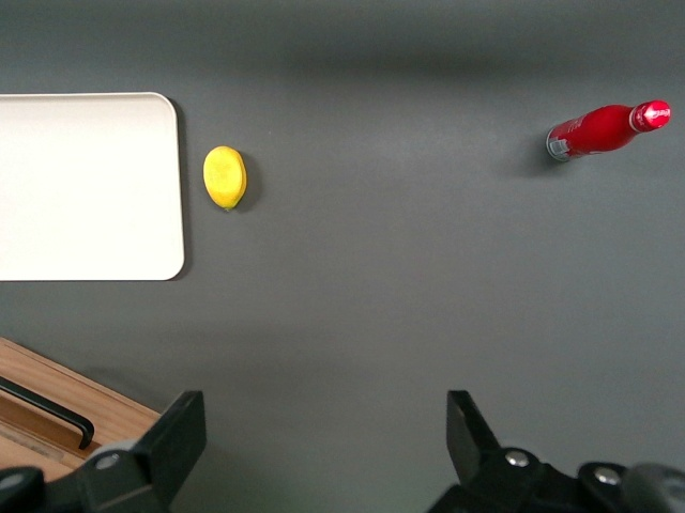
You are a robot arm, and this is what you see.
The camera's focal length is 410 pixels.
Depth of the black handle from the viewer? [centimeters] -> 51.1 cm
From this vantage point, how far off is pixel (603, 24)? [centimeters] -> 56.6 cm
